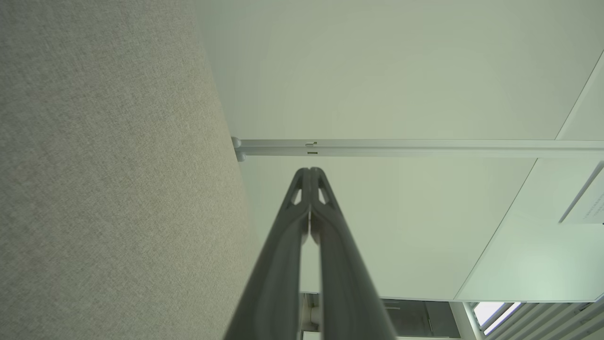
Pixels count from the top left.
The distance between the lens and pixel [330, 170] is 76 centimetres.
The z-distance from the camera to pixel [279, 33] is 56 centimetres.
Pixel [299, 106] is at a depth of 65 centimetres.
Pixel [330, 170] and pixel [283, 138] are 19 centimetres apart.
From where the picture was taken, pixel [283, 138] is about 71 centimetres away.
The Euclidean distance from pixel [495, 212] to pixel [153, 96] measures 103 centimetres.
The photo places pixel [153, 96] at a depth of 23 centimetres.
